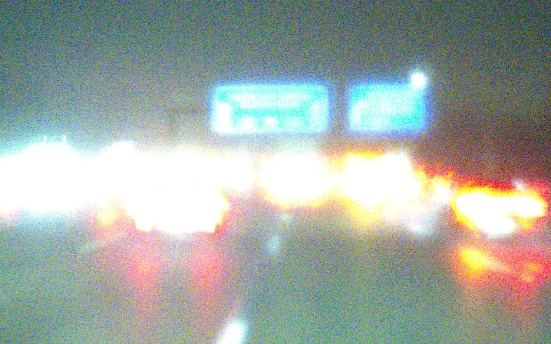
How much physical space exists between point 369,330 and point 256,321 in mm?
1216

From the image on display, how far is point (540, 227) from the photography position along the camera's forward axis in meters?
25.8

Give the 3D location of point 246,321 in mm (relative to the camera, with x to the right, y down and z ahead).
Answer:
(-280, 1445, 12304)

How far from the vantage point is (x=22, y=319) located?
1254cm

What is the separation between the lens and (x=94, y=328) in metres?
11.9

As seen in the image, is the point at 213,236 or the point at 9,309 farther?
the point at 213,236

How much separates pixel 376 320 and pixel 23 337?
363 centimetres

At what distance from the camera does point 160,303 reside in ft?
48.1

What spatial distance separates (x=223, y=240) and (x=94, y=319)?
39.4 feet

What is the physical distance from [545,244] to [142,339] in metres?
16.0

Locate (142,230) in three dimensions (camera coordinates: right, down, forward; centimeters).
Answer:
(-254, 112, 2428)

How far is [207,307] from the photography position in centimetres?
1407

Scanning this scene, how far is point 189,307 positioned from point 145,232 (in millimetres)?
10518

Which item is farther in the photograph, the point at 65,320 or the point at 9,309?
the point at 9,309

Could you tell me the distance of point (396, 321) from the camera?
12586 mm

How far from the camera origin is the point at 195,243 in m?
24.3

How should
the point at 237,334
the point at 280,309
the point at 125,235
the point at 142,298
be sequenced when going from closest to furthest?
the point at 237,334 → the point at 280,309 → the point at 142,298 → the point at 125,235

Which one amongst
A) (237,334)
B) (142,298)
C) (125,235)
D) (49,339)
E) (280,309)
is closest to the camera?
(49,339)

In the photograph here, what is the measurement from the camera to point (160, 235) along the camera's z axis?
24.3 m

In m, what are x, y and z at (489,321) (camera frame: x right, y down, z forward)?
(2.17, 1.51, 12.89)

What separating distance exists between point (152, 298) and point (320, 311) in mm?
2471

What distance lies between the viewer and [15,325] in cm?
1212
